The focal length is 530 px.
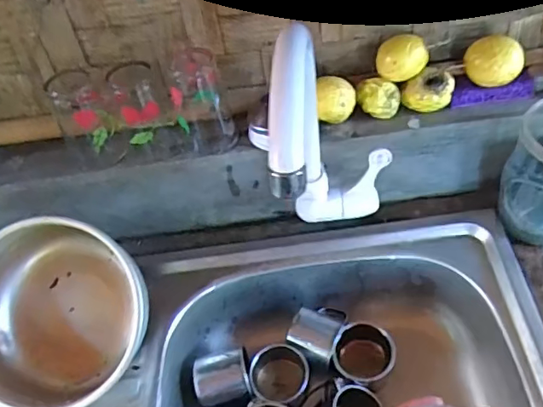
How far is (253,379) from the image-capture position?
642 millimetres

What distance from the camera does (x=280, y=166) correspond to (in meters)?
0.313

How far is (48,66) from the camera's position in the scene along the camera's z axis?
60.3cm

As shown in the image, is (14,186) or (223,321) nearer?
(14,186)

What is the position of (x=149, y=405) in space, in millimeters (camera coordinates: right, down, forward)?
(-130, 216, 569)

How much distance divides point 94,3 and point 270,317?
43.4cm

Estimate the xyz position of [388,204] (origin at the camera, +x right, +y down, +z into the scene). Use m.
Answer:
(0.152, 0.002, 0.680)

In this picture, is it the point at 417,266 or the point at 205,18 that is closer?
the point at 205,18

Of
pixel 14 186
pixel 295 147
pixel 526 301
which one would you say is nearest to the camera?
pixel 295 147

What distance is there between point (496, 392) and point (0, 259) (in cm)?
56.0

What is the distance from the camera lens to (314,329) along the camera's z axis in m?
0.653

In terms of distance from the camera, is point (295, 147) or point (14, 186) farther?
point (14, 186)

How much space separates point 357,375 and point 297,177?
0.427 metres

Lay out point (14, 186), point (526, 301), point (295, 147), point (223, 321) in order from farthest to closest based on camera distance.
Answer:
1. point (223, 321)
2. point (14, 186)
3. point (526, 301)
4. point (295, 147)

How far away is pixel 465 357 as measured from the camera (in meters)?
0.631

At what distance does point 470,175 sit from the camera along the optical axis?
649mm

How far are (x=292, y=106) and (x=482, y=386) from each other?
464 millimetres

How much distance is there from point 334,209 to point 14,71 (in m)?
0.391

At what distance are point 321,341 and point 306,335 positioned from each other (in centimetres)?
2.0

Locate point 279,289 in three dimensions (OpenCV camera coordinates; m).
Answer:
(0.010, 0.109, 0.676)

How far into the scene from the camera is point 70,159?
60.5cm

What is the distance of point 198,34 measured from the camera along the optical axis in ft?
1.899

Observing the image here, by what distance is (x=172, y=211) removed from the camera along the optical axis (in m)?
0.669
